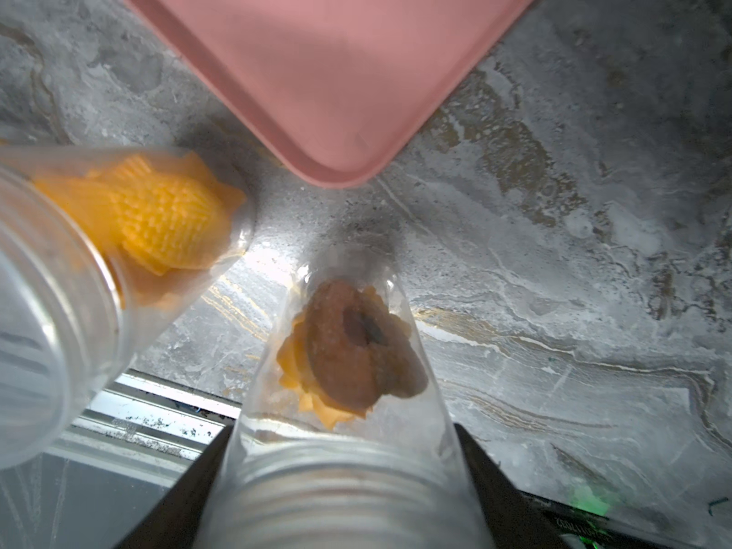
In this picture, how far from the camera is the spot at (437, 530) (centimeters)? Approximately 6.9 centimetres
depth from camera for the spot at (100, 437)
Answer in centimeters. Approximately 21.3 centimetres
Which one is closer up, the spot at (665, 160) or the spot at (206, 235)? The spot at (206, 235)
Please report the distance between the lens and the spot at (196, 209). Answer in centimeters. Approximately 11.5 centimetres
Find the distance between the spot at (100, 437) and the spot at (665, 160). Answer in centimeters. Approximately 38.6 centimetres
depth of the spot at (115, 101)
Answer in centimeters. Approximately 14.6 centimetres
